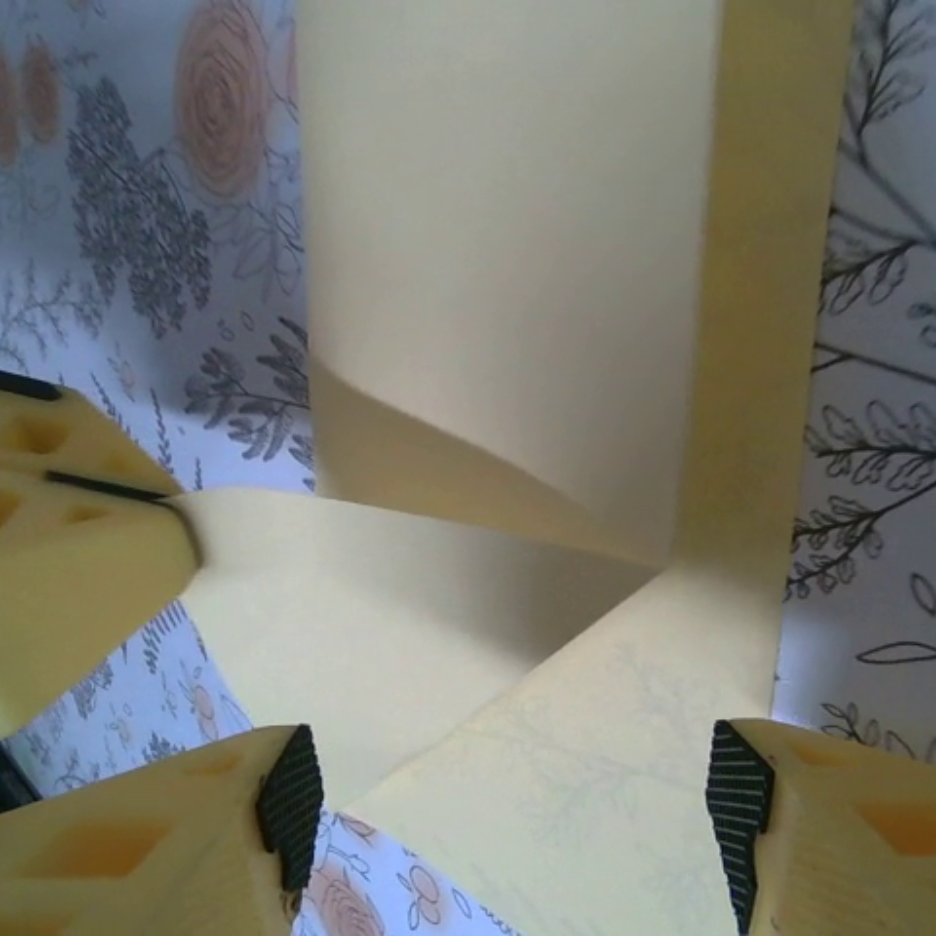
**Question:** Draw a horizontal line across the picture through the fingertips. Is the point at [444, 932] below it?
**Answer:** yes

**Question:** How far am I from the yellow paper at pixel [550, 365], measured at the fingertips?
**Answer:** approximately 2.2 in

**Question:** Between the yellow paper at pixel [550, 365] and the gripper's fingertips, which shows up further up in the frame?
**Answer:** the yellow paper at pixel [550, 365]

